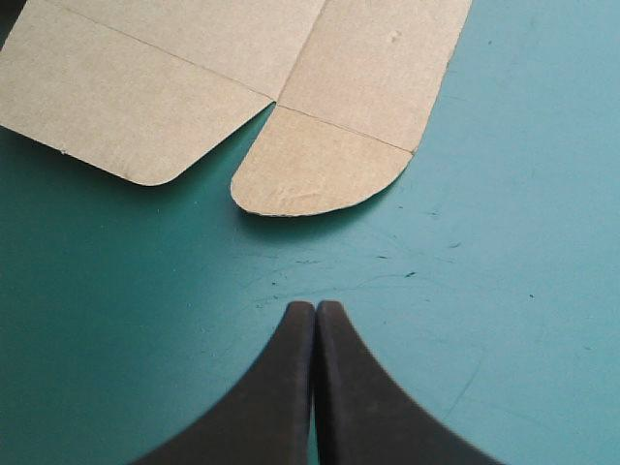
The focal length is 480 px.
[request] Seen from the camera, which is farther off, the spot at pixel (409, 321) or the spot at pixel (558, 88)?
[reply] The spot at pixel (558, 88).
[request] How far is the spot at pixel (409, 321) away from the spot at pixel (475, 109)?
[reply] 0.139 meters.
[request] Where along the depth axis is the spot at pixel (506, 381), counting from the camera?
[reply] 0.229 meters.
